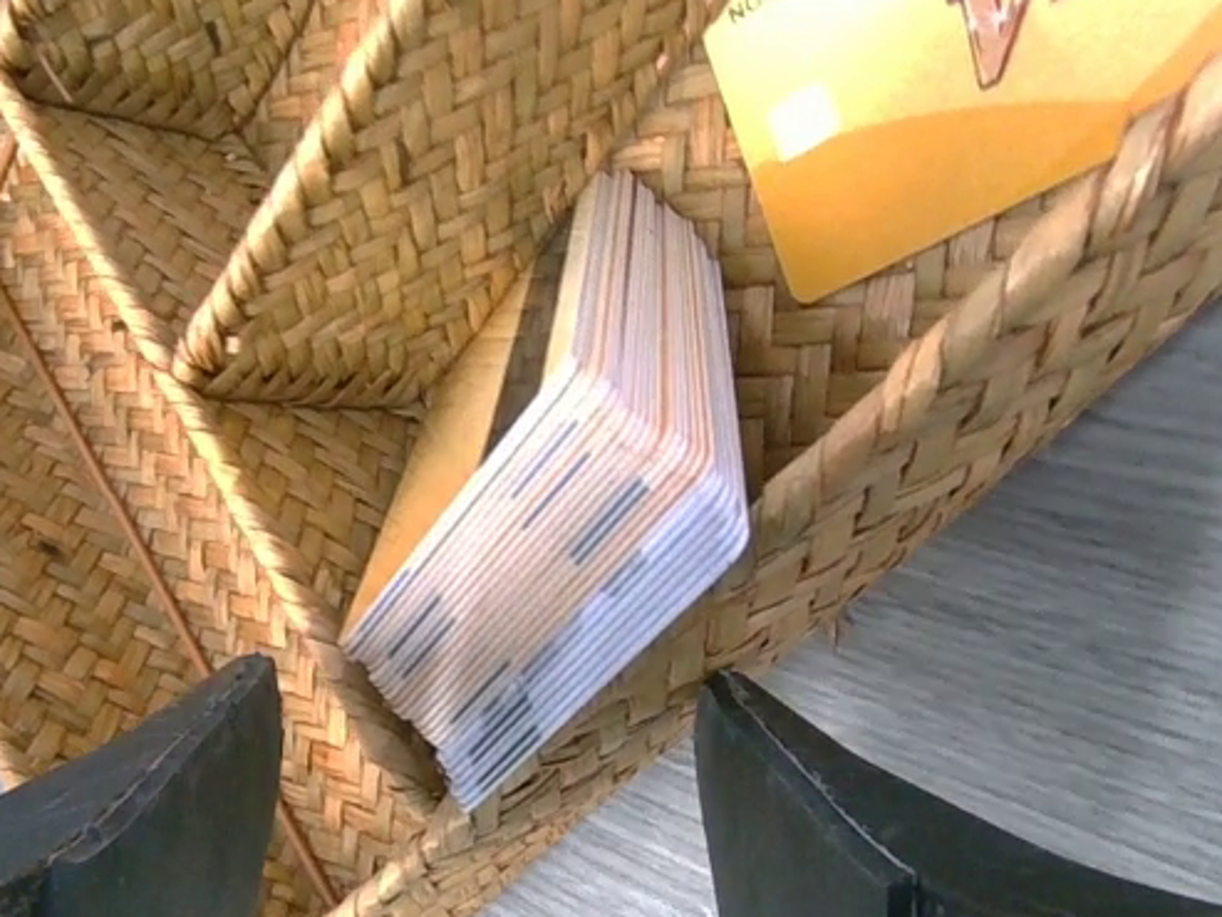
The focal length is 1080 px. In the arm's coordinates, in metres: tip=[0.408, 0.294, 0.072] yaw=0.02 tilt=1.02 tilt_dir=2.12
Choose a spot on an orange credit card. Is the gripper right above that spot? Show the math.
Orange credit card: pixel (928, 90)
Spot straight below the gripper: (484, 693)
Gap right in the image ≈ 0.045 m
Gap up in the image ≈ 0.084 m
Image right, in the arm's axes = (cos(yaw), sin(yaw)) = (cos(0.02), sin(0.02)) = (1.000, 0.020)
Image up, in the arm's axes = (-sin(yaw), cos(yaw)) = (-0.020, 1.000)
Move = gap right × image right + gap up × image up = 0.045 × (1.000, 0.020) + 0.084 × (-0.020, 1.000) = (0.043, 0.085) m
New position = tip + move = (0.408, 0.294) + (0.043, 0.085) = (0.451, 0.379) m
Length of the move = √(0.043² + 0.085²) = 0.095 m
Lined up (within 0.02 m)? 0.095 ≥ 0.02, so no
